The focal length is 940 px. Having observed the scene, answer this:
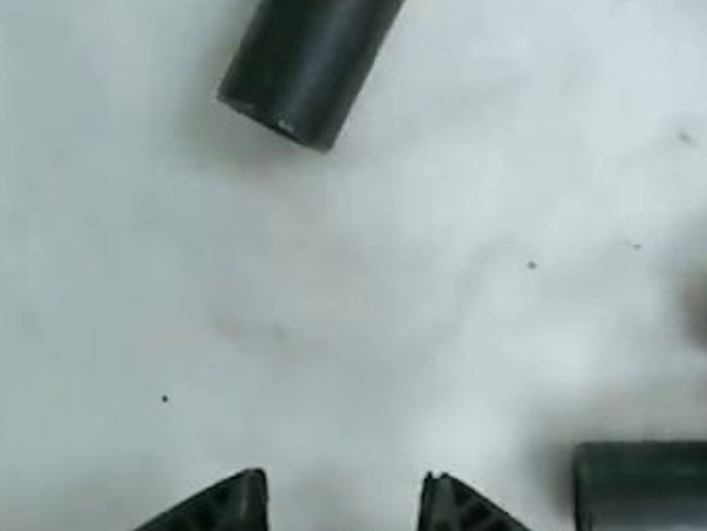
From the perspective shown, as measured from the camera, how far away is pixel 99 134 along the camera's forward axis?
153 millimetres

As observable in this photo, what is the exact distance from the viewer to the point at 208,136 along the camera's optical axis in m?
0.151

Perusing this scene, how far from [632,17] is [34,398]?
112 millimetres

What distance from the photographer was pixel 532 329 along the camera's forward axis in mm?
149

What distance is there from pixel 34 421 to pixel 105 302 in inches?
0.96

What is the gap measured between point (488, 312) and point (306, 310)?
0.029 meters

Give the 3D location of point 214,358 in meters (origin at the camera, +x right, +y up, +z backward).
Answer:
(-0.023, -0.015, -0.155)

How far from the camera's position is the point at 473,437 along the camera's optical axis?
0.151 meters

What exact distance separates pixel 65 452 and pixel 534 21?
0.102 metres

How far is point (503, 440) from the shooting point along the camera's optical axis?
15.0cm

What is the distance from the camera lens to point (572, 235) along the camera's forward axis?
148 mm

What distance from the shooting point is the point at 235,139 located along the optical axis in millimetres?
151

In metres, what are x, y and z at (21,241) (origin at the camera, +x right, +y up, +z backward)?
(-0.054, 0.004, -0.154)

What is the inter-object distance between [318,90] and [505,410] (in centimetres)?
5.8

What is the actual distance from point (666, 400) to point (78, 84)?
105 mm

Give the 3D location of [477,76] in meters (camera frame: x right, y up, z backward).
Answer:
(0.019, 0.029, -0.147)

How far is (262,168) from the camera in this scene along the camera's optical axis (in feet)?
0.494

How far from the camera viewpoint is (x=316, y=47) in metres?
0.139
